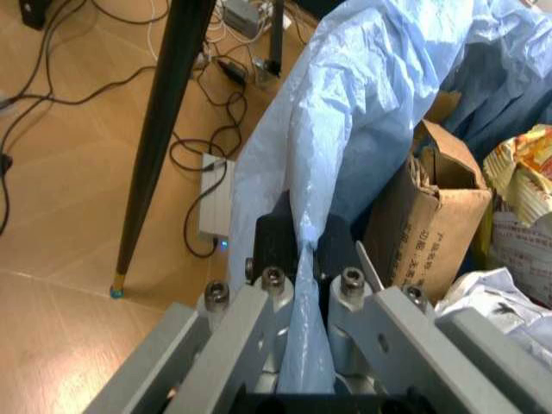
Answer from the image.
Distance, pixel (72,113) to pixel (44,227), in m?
0.31 m
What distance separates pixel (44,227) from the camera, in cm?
73 cm
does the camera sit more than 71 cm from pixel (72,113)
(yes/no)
yes
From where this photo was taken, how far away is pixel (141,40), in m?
1.14 m
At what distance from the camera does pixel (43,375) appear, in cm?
62 cm
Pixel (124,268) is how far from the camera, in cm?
66 cm
